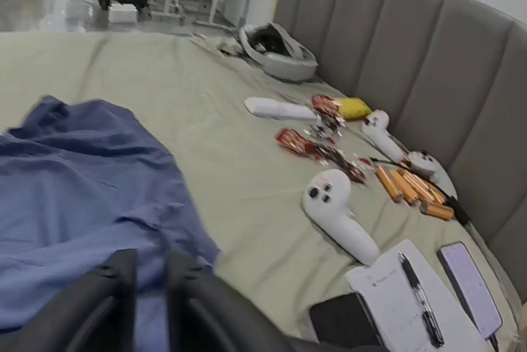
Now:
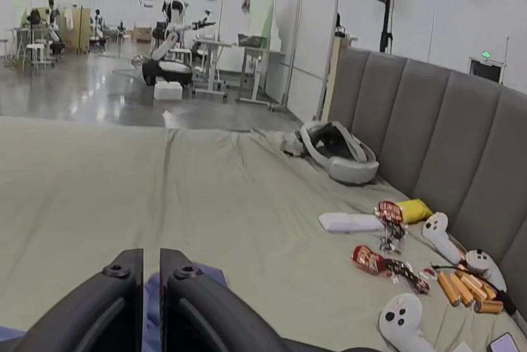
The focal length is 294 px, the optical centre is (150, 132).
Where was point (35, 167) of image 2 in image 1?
out of view
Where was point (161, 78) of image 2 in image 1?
[116, 1]
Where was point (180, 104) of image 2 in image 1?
[135, 26]
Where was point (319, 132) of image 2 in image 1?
[257, 33]
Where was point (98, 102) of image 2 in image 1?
[52, 28]
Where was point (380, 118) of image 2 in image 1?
[320, 22]
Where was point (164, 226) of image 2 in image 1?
[80, 104]
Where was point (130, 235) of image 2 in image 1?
hidden
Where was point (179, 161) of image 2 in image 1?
[109, 55]
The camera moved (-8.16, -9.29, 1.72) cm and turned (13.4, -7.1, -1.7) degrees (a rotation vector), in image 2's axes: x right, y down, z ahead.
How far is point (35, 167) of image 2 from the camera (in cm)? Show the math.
In image 1: out of view, so can't triangulate
Depth ≈ 64.2 cm
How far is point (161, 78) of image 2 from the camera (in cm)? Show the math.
In image 1: (116, 1)
Lens distortion: too large to triangulate
Depth ≈ 402.8 cm
